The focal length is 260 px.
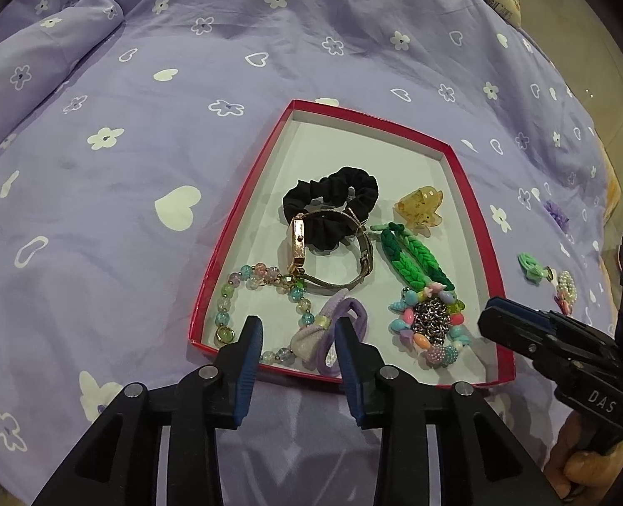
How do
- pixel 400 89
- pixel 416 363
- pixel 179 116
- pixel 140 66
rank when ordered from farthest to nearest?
pixel 400 89, pixel 140 66, pixel 179 116, pixel 416 363

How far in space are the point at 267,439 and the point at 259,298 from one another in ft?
0.279

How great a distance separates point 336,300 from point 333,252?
47 millimetres

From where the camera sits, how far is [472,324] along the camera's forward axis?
172 mm

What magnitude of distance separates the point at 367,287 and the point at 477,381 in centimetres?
11.5

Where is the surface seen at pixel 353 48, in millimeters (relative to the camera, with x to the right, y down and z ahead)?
(82, -368, 351)

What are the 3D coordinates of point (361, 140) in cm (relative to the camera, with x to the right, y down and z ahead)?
(6.1, -13.4, 28.4)

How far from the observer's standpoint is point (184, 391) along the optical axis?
0.063 metres

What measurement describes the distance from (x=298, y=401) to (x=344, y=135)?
10.98 inches

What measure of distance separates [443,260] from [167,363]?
0.221m

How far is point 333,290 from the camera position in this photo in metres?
0.170

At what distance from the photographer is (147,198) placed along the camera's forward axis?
0.546 ft

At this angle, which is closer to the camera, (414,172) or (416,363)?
(416,363)

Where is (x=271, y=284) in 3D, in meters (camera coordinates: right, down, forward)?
(-0.026, 0.020, 0.163)

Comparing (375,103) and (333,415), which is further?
(375,103)

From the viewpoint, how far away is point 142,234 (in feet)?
0.494

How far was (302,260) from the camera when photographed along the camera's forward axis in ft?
0.513

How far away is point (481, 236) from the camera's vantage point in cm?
20.4

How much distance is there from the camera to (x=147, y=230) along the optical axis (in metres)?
0.153

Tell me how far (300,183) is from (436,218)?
121mm

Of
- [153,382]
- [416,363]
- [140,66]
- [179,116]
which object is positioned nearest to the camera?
[153,382]

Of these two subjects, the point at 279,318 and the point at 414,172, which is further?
the point at 414,172

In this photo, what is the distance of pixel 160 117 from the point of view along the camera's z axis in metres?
0.218
